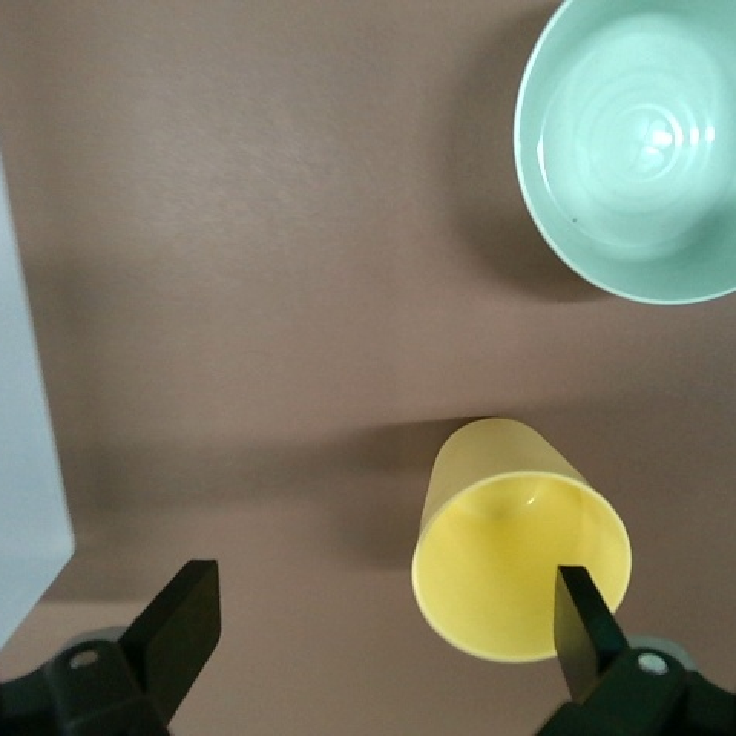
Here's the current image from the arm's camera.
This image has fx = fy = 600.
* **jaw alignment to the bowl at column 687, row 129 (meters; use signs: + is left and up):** (-0.118, 0.155)
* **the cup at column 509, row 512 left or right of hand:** right
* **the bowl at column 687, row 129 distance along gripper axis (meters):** 0.092
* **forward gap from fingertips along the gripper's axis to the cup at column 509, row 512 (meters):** 0.122
